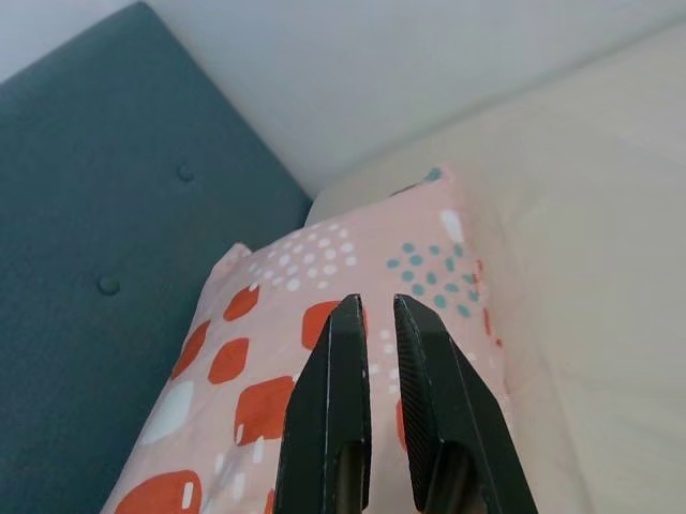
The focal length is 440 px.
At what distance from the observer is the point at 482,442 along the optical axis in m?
0.068

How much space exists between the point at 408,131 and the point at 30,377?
0.691 meters

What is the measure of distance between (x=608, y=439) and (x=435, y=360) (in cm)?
37.0

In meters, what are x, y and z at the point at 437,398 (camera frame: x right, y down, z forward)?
(0.016, 0.026, 0.075)

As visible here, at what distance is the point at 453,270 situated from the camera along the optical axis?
0.450 meters

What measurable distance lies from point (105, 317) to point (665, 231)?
613mm

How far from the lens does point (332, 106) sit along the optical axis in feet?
2.680

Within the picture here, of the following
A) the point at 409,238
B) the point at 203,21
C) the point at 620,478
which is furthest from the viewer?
the point at 203,21

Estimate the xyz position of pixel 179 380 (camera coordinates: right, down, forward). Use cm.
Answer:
(-17.5, 14.1, 46.4)

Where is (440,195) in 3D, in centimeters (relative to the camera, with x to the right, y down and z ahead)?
(12.0, -6.7, 53.7)

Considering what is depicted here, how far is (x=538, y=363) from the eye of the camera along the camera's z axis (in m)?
0.432

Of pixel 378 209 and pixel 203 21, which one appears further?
pixel 203 21

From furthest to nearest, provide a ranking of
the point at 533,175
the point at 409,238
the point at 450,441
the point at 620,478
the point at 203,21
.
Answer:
1. the point at 203,21
2. the point at 533,175
3. the point at 409,238
4. the point at 620,478
5. the point at 450,441

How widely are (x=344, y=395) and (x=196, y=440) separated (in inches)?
14.95

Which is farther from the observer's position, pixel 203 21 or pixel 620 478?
pixel 203 21

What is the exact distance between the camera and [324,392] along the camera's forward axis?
0.076m

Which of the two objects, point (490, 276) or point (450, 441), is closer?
point (450, 441)

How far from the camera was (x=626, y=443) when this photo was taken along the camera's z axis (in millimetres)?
350

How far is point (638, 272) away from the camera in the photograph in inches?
17.02

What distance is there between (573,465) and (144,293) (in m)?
0.496

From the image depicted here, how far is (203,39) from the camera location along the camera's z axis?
776 mm

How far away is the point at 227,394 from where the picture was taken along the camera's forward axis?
0.413m

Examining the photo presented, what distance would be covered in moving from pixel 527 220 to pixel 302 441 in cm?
54.7
